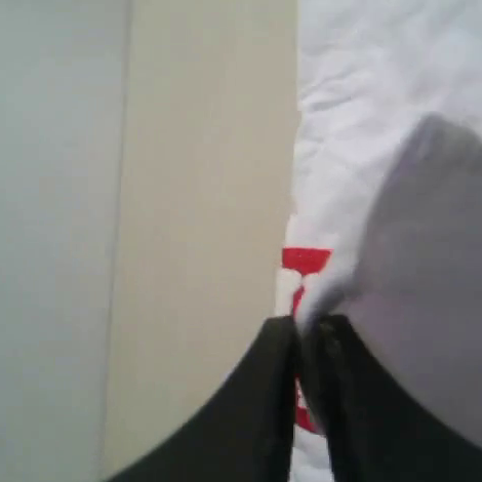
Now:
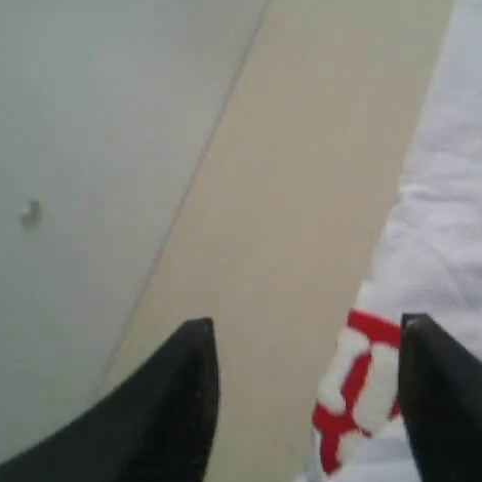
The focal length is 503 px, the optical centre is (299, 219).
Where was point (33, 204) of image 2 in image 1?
out of view
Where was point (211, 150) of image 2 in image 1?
[123, 129]
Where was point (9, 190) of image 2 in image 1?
out of view
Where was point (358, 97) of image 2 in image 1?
[236, 23]
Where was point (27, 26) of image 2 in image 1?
out of view
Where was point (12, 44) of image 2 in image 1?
out of view
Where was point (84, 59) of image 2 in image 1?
out of view
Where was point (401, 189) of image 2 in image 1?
[300, 104]
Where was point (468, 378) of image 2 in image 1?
on the gripper
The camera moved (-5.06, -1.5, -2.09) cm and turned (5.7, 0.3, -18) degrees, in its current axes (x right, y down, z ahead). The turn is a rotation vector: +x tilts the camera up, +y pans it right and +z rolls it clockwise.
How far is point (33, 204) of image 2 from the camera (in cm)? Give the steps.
In image 1: out of view, so can't triangulate
Depth by eye ≈ 38.9 cm
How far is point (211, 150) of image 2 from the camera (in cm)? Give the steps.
In image 1: (123, 129)
Lens distortion: small
Without the rotation = (123, 129) rotated by (-5.7, -0.3, 18) degrees = (151, 130)
Parallax in x = 151 - 211 = -60 px
Pixels from centre = 151 - 299 = -148 px
Depth = (focal length · move right - pixels from centre · move ahead) / parallax = (503 · (-5.06) - (-148) · (-2.09)) / (-60) = (-2545.18 - 309.32) / (-60) = -2854.5 / (-60) = 47.6 cm
